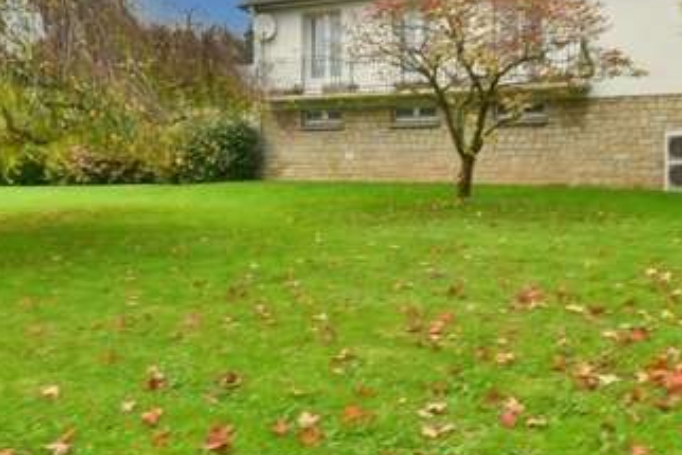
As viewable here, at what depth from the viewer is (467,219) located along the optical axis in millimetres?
11862

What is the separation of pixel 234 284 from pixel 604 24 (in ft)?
46.3

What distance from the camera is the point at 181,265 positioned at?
8.37 m

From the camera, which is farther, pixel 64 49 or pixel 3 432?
pixel 64 49

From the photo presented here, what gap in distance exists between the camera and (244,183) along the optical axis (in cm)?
2230

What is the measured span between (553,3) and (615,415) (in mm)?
10836

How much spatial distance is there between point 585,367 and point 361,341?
1367 millimetres

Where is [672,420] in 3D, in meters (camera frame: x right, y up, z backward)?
(1.47, -0.84, -3.90)

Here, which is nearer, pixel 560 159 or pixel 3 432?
pixel 3 432

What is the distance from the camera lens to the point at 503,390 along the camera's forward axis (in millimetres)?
4379

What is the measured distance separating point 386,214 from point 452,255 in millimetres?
4281

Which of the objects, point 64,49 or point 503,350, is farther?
point 64,49

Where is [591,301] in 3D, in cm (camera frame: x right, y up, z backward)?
(180, -51, -621)

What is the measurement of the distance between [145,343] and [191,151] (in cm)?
1771

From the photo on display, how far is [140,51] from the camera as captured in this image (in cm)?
914

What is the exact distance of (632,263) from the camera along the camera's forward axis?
7727mm

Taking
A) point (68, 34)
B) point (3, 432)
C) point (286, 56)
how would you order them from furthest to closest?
point (286, 56) > point (68, 34) > point (3, 432)

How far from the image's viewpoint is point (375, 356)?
5026mm

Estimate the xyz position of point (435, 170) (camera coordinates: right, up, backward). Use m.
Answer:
(2.36, 1.50, -21.38)

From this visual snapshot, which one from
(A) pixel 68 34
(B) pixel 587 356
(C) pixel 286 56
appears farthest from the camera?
(C) pixel 286 56

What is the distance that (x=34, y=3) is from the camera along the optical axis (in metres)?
8.17

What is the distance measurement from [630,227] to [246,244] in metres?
4.70

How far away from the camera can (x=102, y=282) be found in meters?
7.51
